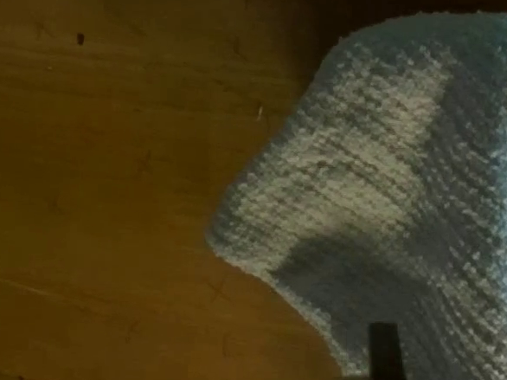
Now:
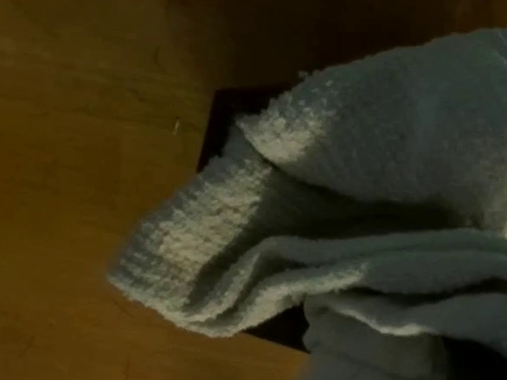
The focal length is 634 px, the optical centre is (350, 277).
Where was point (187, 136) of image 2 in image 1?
[270, 121]
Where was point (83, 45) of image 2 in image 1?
[168, 40]
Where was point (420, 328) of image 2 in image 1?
moved
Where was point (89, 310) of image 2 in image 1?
[186, 294]
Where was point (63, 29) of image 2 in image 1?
[149, 27]
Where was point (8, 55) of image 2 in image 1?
[100, 57]
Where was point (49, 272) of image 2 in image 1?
[148, 260]
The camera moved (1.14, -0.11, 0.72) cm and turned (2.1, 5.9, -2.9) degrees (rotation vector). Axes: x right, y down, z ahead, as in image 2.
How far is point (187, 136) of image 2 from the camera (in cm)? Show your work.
Match in image 1: (270, 121)
Lens distortion: small
With the camera's turn undone = (270, 121) rotated by (-2.1, -5.9, 2.9) degrees = (211, 137)
Disparity in x = 211 - 187 = 24 px
Pixels from centre = 211 - 350 = -139 px
Depth = (focal length * move right - pixels from centre * move ahead) / disparity = (634 * 1.14 - (-139) * 0.72) / 24 = (722.76 - (-100.08)) / 24 = 822.84 / 24 = 34.3 cm
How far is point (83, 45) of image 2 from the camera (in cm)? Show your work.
Match in image 1: (168, 40)
Lens distortion: small
With the camera's turn undone = (168, 40) rotated by (-2.1, -5.9, 2.9) degrees = (110, 48)
Disparity in x = 110 - 83 = 27 px
Pixels from centre = 110 - 350 = -240 px
Depth = (focal length * move right - pixels from centre * move ahead) / disparity = (634 * 1.14 - (-240) * 0.72) / 27 = (722.76 - (-172.8)) / 27 = 895.56 / 27 = 33.2 cm
